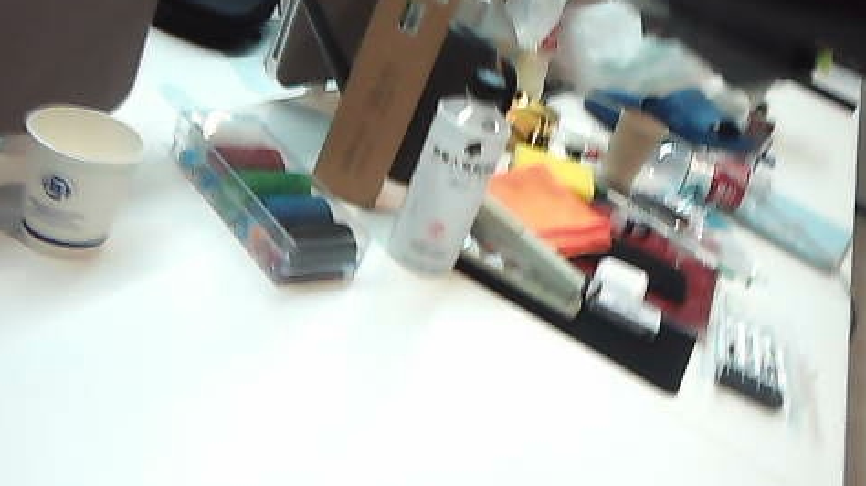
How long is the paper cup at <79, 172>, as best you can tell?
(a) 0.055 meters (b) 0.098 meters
b

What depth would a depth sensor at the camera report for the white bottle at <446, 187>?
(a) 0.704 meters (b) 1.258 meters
a

